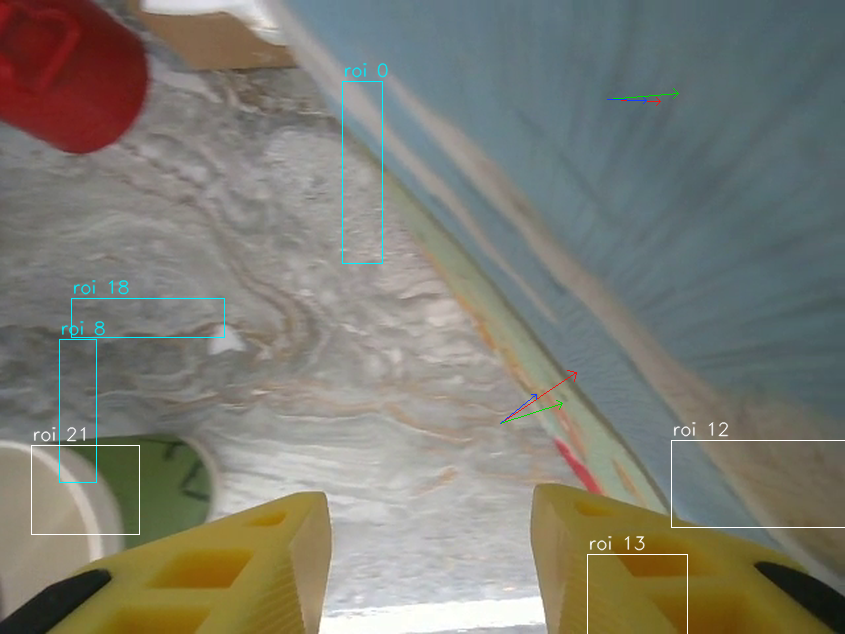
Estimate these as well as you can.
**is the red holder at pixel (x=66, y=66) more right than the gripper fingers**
nope

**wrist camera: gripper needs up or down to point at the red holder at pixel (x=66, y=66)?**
up

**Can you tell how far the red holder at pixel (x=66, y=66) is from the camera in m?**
0.271

